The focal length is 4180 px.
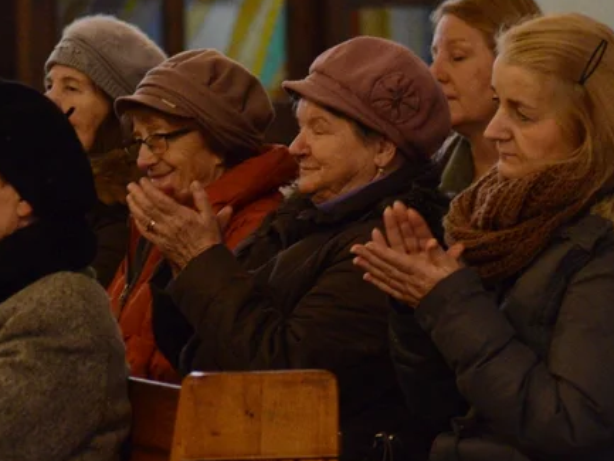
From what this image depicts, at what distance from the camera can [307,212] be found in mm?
7375

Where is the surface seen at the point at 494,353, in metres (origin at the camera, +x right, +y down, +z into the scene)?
(0.26, 0.17, 5.89)

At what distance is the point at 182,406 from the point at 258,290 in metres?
1.12

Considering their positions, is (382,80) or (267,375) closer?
(267,375)

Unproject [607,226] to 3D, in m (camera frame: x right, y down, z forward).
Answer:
(0.43, -0.01, 6.01)

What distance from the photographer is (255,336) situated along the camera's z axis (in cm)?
675

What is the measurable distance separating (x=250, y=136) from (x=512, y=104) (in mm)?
1872

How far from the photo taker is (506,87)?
20.7 ft

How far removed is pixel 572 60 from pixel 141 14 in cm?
725

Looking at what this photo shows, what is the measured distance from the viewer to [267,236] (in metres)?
7.63

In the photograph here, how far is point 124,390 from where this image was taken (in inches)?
241

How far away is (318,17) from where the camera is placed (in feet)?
45.6

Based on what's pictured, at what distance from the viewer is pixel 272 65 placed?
1383cm

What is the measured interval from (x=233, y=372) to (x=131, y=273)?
216 centimetres

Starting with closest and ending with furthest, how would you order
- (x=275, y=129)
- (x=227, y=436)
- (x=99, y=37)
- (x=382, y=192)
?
(x=227, y=436) → (x=382, y=192) → (x=99, y=37) → (x=275, y=129)

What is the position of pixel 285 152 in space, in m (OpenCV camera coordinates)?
(-0.04, -0.15, 8.13)

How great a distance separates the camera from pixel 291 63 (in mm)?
13852

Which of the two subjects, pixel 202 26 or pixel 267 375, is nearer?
pixel 267 375

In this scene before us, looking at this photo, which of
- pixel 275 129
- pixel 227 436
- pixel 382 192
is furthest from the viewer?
pixel 275 129

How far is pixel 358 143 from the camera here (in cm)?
748

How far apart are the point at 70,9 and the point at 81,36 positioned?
159 inches

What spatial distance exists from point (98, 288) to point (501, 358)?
615 millimetres

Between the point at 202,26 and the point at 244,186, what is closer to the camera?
the point at 244,186
